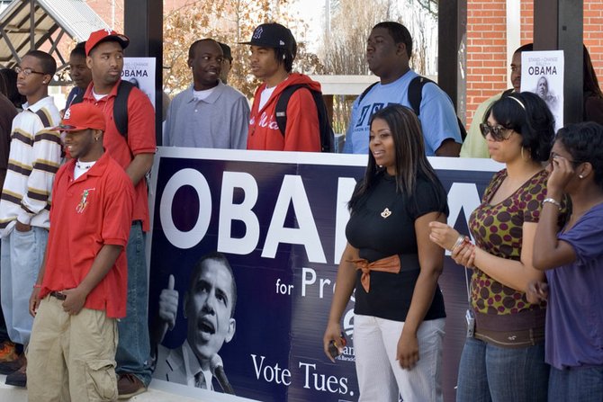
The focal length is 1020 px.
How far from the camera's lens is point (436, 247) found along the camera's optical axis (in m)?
4.48

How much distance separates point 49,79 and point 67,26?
13272mm

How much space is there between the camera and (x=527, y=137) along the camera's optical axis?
13.5 ft

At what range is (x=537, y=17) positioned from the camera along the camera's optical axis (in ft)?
17.5

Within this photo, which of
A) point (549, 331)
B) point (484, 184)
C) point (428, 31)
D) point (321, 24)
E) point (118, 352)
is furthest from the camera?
point (321, 24)

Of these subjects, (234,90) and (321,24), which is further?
(321,24)

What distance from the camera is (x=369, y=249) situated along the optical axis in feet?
15.1

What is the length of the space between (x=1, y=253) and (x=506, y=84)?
882 cm

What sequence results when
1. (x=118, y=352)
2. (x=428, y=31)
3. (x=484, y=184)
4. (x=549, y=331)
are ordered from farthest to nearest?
(x=428, y=31) > (x=118, y=352) > (x=484, y=184) > (x=549, y=331)

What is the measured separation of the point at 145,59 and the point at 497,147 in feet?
10.8

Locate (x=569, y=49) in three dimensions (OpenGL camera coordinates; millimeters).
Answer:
(1369, 773, -5203)

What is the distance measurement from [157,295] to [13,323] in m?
1.00

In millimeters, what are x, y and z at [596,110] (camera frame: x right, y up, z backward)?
(1591, 491, -5492)

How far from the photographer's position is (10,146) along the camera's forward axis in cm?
696

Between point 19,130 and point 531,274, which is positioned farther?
point 19,130

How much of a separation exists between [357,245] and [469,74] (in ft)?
32.2

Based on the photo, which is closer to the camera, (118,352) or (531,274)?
(531,274)

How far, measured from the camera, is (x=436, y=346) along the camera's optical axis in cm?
457

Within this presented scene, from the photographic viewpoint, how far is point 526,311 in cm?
408

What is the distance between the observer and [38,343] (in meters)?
5.46

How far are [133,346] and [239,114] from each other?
1.80 m

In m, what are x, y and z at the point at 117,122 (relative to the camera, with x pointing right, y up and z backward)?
(-1.14, 0.48, -6.28)

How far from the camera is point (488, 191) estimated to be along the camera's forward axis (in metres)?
4.33
